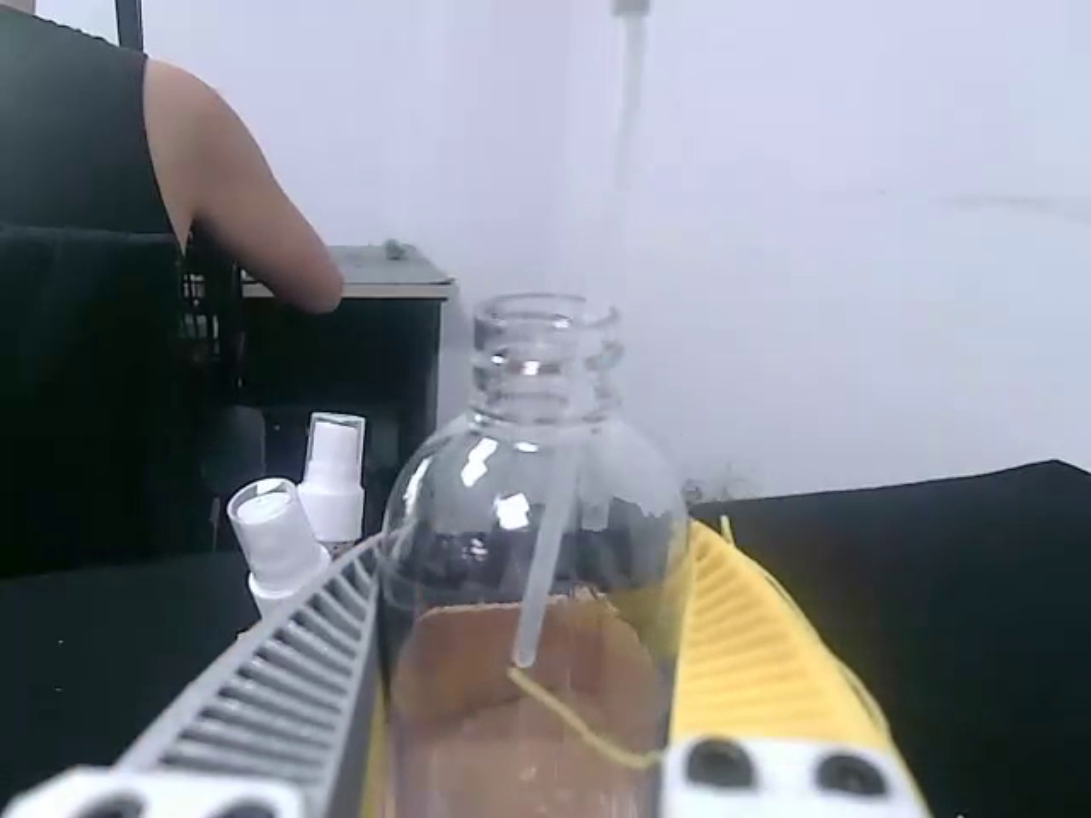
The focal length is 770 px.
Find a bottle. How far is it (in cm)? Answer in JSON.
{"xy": [536, 570], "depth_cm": 9.5}
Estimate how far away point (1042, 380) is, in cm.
69.6
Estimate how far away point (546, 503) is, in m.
0.096
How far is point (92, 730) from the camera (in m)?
0.315
